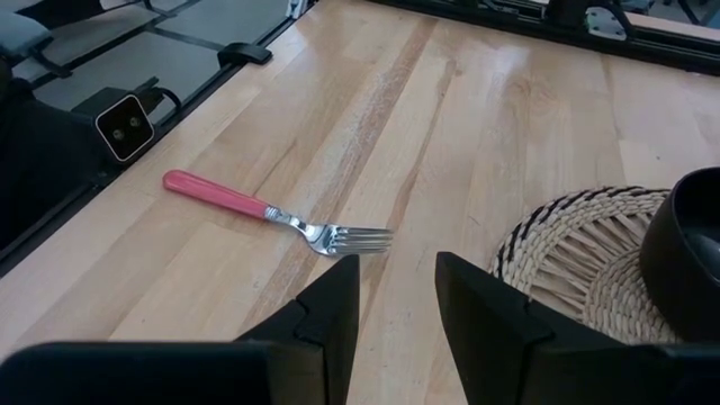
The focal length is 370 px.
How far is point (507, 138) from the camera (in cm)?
36.6
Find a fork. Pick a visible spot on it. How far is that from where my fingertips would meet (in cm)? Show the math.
Where the fingertips would meet: at (396, 268), depth ≈ 10.9 cm
Fork: at (333, 240), depth ≈ 26.8 cm
Forward = object depth - fingertip depth = 26.8 - 10.9 = 15.9 cm
Right of the fingertips ≈ -3.1 cm
Down from the fingertips ≈ 0.6 cm
Straight-line distance = √(forward² + right² + down²) = √(15.9² + (-3.1)² + 0.6²) = 16.2 cm
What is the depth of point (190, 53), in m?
2.12
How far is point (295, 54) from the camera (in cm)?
44.5
